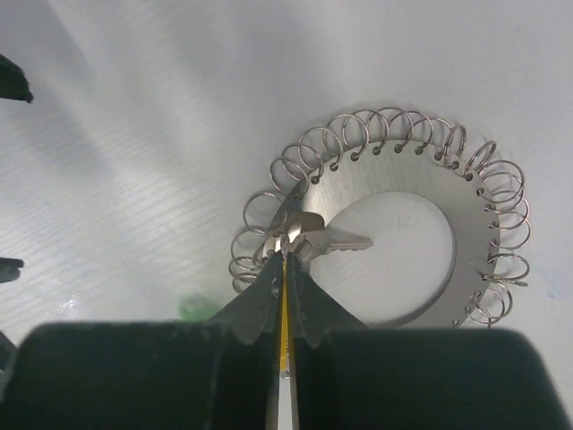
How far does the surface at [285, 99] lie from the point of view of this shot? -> I'd estimate 16.9 cm.
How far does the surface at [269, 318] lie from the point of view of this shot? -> I'd estimate 8.1 cm.
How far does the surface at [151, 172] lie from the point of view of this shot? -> I'd estimate 17.4 cm.
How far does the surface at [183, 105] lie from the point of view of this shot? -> I'd estimate 16.5 cm.
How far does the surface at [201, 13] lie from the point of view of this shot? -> I'd estimate 15.4 cm.
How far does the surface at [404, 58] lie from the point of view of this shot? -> I'd estimate 16.8 cm.
